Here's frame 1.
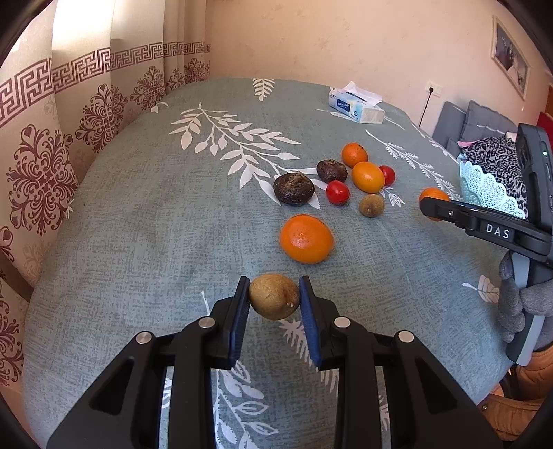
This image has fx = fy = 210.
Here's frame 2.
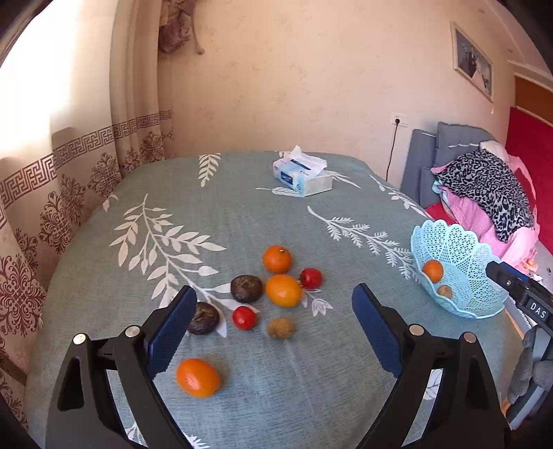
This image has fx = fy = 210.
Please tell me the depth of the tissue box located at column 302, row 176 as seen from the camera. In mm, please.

450 millimetres

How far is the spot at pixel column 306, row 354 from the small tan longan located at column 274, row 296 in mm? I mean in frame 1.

58 millimetres

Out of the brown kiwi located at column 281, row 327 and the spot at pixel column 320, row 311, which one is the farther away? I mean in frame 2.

the spot at pixel column 320, row 311

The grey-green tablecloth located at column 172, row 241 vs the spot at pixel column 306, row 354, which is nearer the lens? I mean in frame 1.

the spot at pixel column 306, row 354

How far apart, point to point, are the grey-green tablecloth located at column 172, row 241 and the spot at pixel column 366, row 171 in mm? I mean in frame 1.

226 millimetres

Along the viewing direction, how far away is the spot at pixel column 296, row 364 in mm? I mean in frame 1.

117 millimetres

